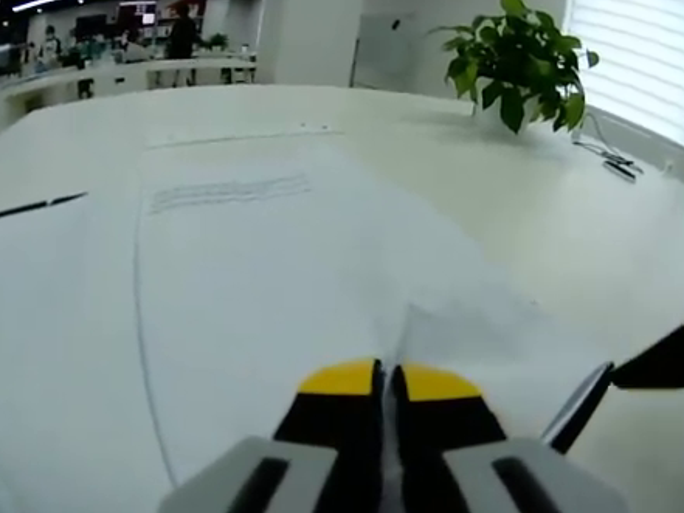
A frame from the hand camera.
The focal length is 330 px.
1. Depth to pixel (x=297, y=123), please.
48.5 centimeters
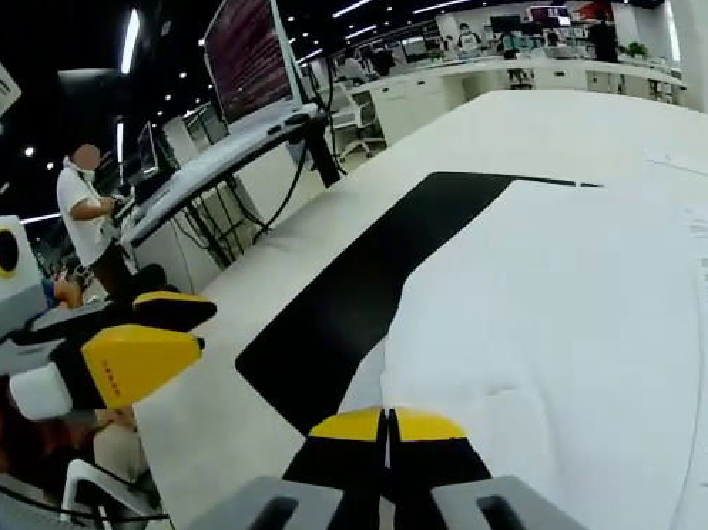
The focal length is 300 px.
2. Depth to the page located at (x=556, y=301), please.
14.8 centimeters
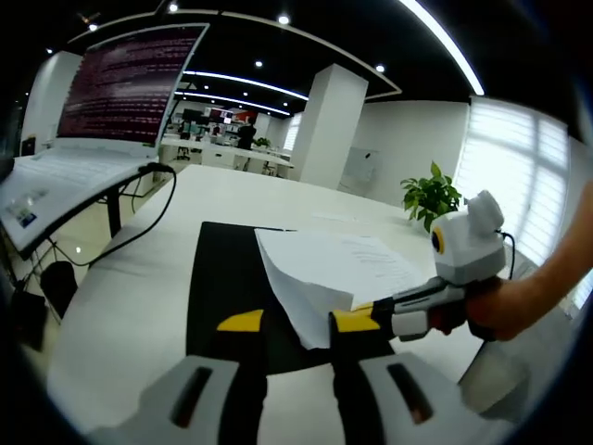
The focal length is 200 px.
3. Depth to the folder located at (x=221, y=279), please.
24.2 centimeters
